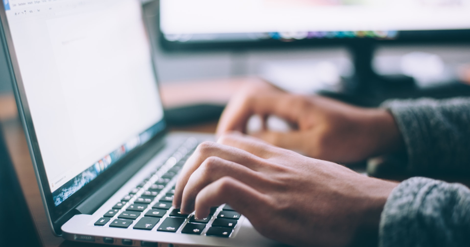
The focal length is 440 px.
<question>Please tell me the depth of the laptop keyboard as seen from the camera. No need to be exact.</question>
<answer>15 inches</answer>
